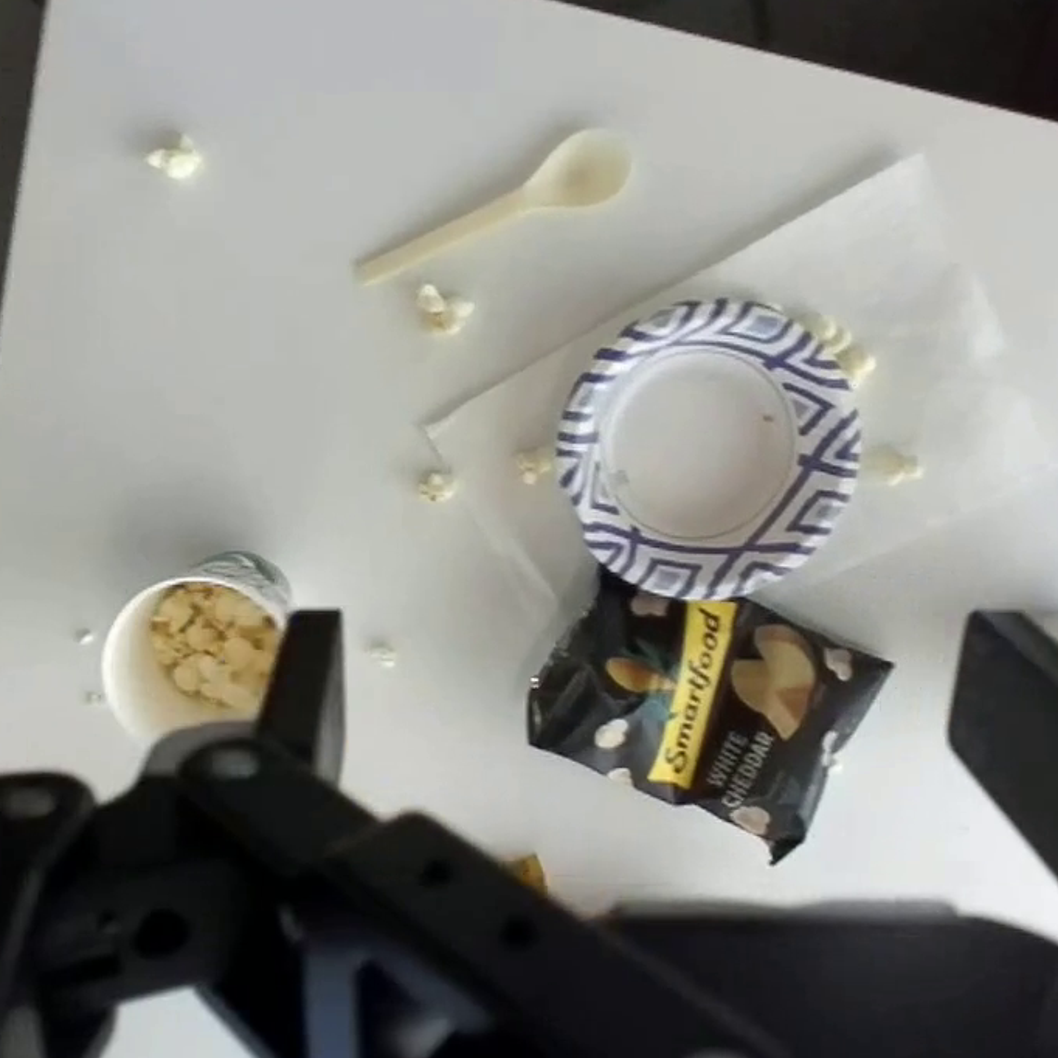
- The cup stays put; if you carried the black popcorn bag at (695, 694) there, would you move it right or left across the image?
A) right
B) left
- B)
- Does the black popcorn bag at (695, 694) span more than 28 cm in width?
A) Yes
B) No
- B)
